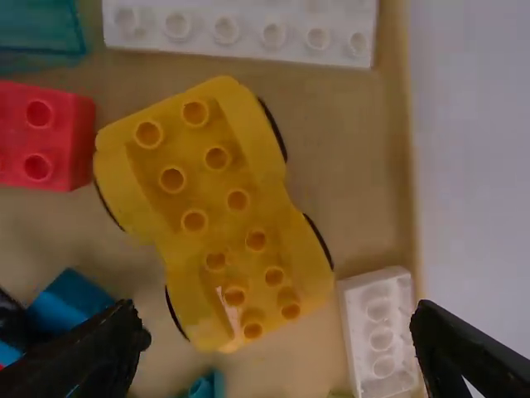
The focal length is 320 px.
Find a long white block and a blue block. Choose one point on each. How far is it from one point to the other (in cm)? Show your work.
Long white block: pixel (240, 29), depth ≈ 11.5 cm
Blue block: pixel (69, 306), depth ≈ 11.5 cm
Gap across the image ≈ 11.7 cm
Depth gap = 11.5 − 11.5 = 0.0 cm
Total distance = √(gap across the image² + depth gap²) = √(11.7² + 0.0²) = 11.7 cm
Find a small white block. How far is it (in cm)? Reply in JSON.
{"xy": [380, 331], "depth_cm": 15.2}
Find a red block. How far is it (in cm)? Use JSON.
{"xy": [50, 138], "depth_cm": 10.1}
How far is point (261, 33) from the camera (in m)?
0.12
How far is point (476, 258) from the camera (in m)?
0.17
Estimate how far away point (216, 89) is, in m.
0.11
